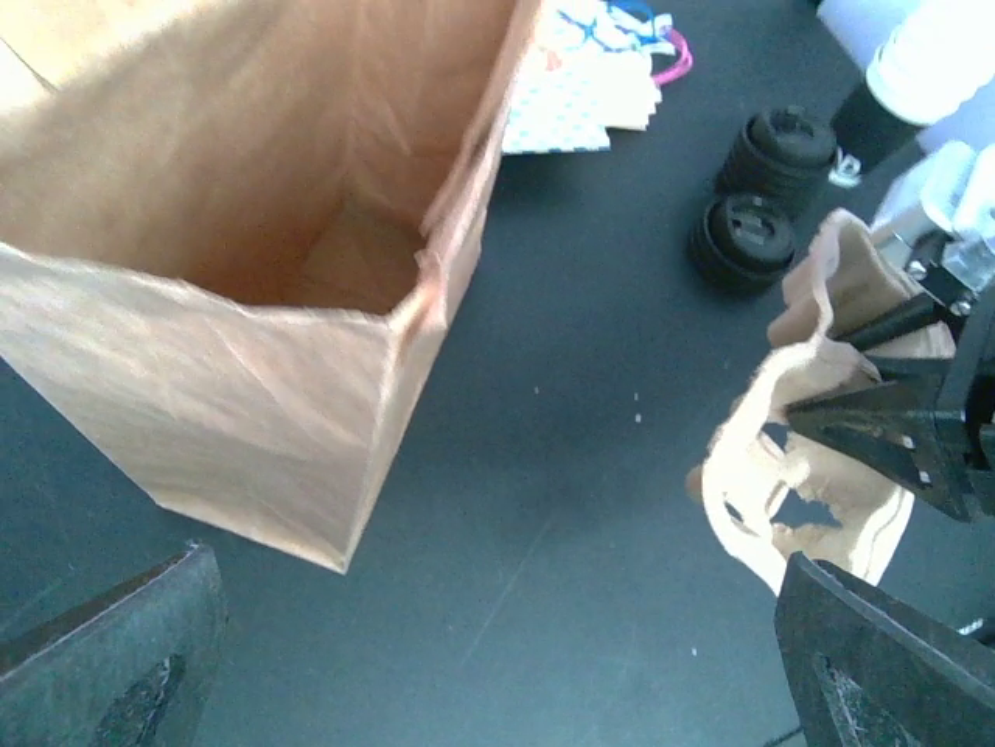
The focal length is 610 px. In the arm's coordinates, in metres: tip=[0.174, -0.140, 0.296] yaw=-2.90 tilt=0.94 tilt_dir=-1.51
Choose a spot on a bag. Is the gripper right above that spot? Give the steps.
Bag: pixel (243, 206)
Spot straight below the gripper: (382, 660)
Gap right in the picture: about -0.102 m
Gap up in the picture: about 0.213 m
Picture right, in the arm's axes = (cos(yaw), sin(yaw)) = (cos(-2.90), sin(-2.90)) = (-0.971, -0.239)
Picture up, in the arm's axes = (-sin(yaw), cos(yaw)) = (0.239, -0.971)
Move = gap right * picture right + gap up * picture up = -0.102 * (-0.971, -0.239) + 0.213 * (0.239, -0.971) = (0.150, -0.182) m
Goal = tip + move = (0.174, -0.140) + (0.150, -0.182) = (0.324, -0.322) m
Distance to move = sqrt(0.150^2 + (-0.182)^2) = 0.236 m
Lined up (within 0.02 m)? 0.236 >= 0.02, so no
